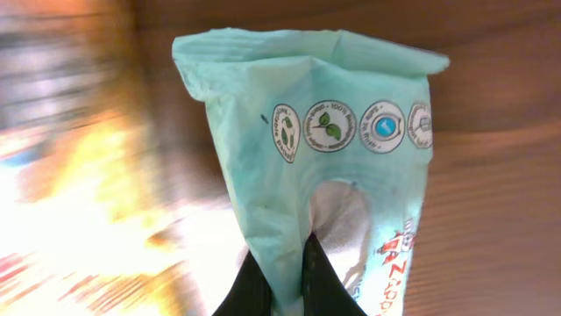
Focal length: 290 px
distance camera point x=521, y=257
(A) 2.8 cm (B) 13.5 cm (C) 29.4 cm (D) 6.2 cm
B
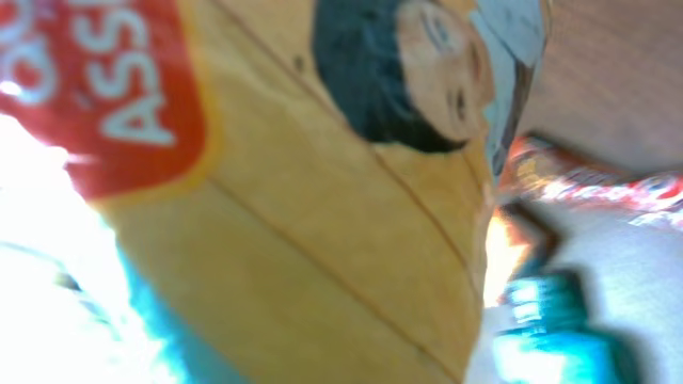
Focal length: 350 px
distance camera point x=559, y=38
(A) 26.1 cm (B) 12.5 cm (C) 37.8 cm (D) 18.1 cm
A
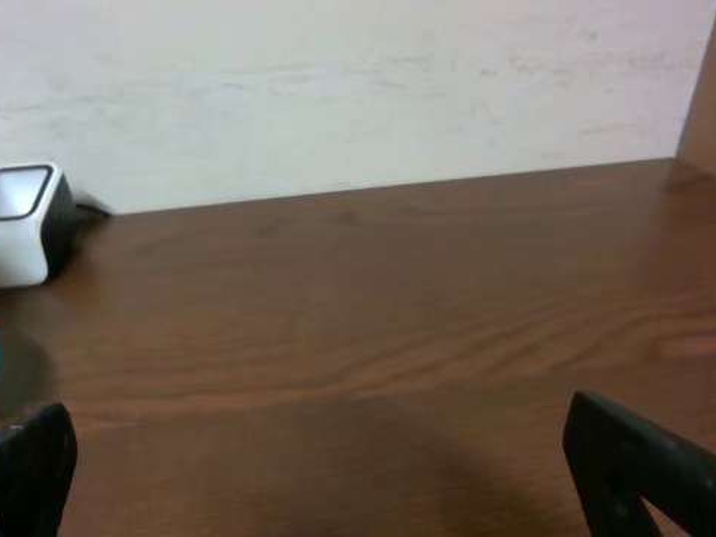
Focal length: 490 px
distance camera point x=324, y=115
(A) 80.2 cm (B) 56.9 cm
B
